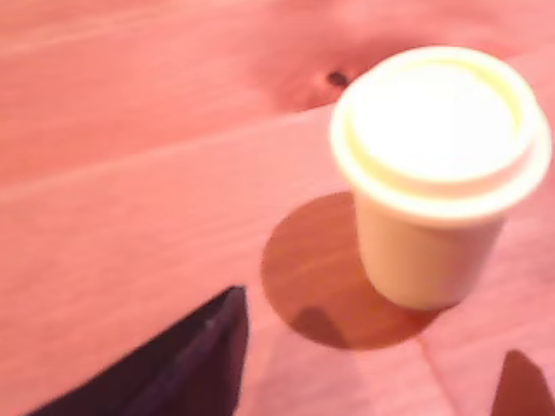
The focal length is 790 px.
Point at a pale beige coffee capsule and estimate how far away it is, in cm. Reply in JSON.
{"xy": [437, 170], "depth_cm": 11.5}
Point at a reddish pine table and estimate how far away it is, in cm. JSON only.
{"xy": [77, 58], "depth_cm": 19.4}
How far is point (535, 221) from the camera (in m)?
0.166
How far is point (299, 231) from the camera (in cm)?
16.1
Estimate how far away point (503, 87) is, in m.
0.126
